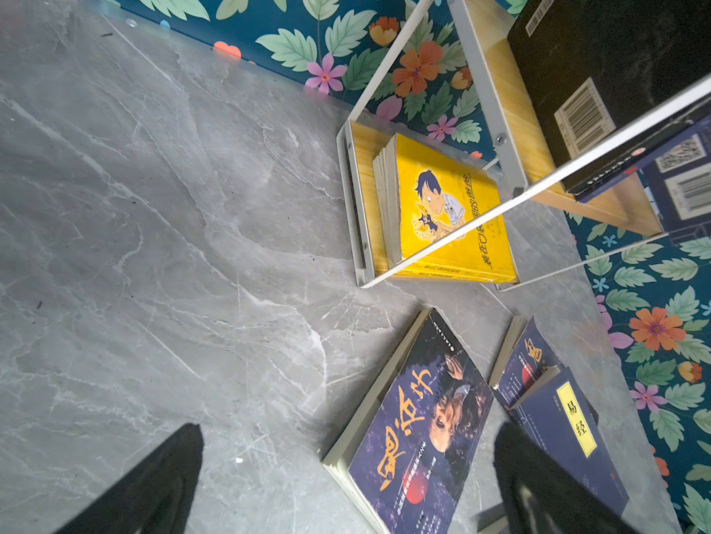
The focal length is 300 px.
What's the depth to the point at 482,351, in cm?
Roughly 43.9 cm from the viewpoint.
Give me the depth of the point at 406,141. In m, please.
Around 0.357 m.
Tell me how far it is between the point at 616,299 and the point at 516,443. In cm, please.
It's about 87.6 cm.
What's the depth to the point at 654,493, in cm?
Estimated at 57.2 cm.
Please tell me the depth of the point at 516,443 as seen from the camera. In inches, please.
About 3.3 in from the camera.
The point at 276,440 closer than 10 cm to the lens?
No
